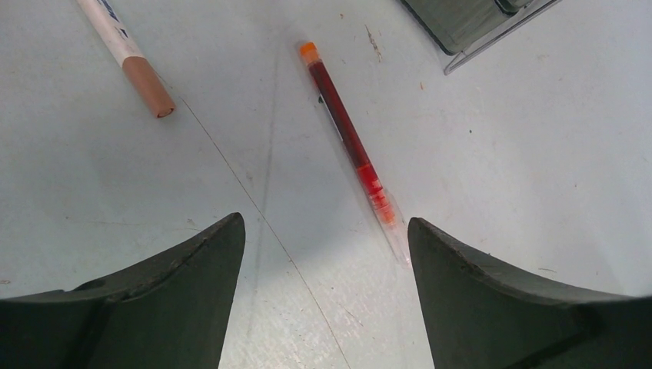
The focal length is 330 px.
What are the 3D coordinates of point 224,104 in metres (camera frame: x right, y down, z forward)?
(-0.057, -0.045, 0.182)

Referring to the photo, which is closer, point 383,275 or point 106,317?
point 106,317

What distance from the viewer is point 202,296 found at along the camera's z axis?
10.2 cm

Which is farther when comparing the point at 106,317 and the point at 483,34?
the point at 483,34

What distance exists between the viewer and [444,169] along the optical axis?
21.0 cm

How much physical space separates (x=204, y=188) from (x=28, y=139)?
87 millimetres

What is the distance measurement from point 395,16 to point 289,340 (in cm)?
20.4

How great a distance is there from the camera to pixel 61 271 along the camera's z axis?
16.3cm

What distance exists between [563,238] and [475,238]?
0.070 m

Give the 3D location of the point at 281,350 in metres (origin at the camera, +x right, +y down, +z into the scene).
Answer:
(-0.026, 0.092, 0.184)

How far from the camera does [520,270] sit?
86mm

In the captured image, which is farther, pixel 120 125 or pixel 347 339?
pixel 347 339

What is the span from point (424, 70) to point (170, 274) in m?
0.187

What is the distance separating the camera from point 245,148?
184mm

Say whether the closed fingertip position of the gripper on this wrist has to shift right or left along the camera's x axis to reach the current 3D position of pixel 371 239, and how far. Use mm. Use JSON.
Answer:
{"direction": "right", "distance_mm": 28}

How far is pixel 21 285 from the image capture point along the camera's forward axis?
0.159 meters

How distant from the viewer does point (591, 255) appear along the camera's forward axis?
23.2cm

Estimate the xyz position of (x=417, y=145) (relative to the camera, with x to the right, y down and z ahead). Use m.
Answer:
(0.056, -0.025, 0.206)

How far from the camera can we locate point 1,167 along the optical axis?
0.159 m

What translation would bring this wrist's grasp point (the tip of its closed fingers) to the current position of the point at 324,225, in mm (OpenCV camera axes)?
(-1, 5, 42)

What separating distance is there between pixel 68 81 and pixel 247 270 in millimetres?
133

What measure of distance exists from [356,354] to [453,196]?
0.372 ft

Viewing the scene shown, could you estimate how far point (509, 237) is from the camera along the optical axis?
218 mm

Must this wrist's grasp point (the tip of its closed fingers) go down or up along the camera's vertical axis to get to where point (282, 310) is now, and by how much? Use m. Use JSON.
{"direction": "down", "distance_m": 0.053}

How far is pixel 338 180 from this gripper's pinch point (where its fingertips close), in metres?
0.051
